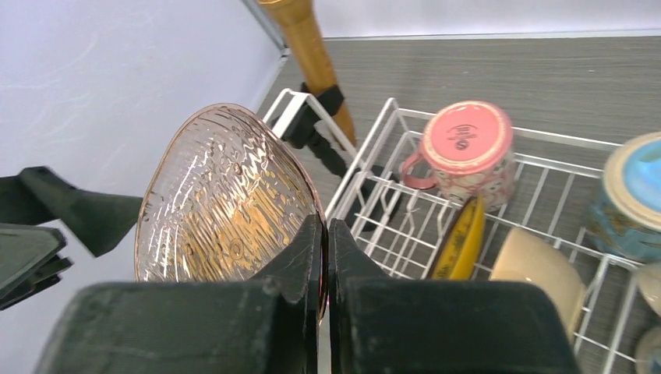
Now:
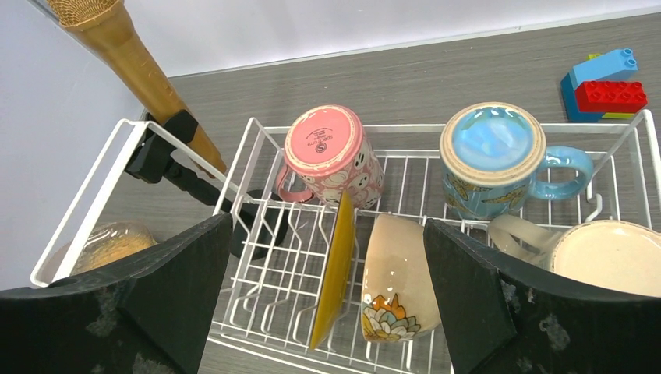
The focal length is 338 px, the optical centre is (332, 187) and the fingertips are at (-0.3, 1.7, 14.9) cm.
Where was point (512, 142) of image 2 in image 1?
out of view
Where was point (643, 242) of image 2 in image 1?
out of view
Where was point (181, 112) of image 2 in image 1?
[333, 87]
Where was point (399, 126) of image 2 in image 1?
[549, 135]
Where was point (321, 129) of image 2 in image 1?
[465, 126]
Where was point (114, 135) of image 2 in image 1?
[277, 103]
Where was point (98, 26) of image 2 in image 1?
[288, 5]
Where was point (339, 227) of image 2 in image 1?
[472, 232]
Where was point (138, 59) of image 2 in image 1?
[309, 36]
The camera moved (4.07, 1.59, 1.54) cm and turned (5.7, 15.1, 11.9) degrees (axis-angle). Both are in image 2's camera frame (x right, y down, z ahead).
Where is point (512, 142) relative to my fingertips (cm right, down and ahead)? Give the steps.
Match in image 1: out of view, so can't triangulate
Depth ≈ 27.7 cm
Right of the camera = (x − centre x) × depth ÷ focal length = (512 − 332) × 27.7 ÷ 338 = 14.8 cm
Down from the camera = (y − centre y) × depth ÷ focal length = (142 − 187) × 27.7 ÷ 338 = -3.7 cm
Offset = (right, down, depth) − fingertips = (14.8, -3.7, 27.7) − (-0.3, 1.7, 14.9) = (15.1, -5.4, 12.8) cm
Between the fingers? no
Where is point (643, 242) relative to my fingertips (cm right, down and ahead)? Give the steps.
Match in image 1: out of view, so can't triangulate
Depth ≈ 19.9 cm
Right of the camera ≈ 18.5 cm
Down from the camera ≈ 3.3 cm
Offset = (right, down, depth) − fingertips = (18.5, 3.3, 19.9) − (-0.3, 1.7, 14.9) = (18.8, 1.6, 5.0) cm
Between the fingers? no
